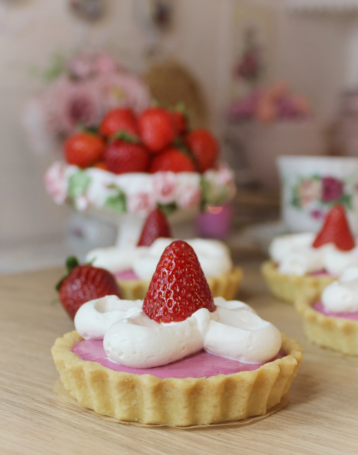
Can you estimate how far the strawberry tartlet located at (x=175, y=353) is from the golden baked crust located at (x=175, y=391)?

17 mm

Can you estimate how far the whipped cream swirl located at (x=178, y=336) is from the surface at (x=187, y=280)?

27 mm

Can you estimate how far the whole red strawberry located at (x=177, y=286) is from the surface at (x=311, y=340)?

115 mm

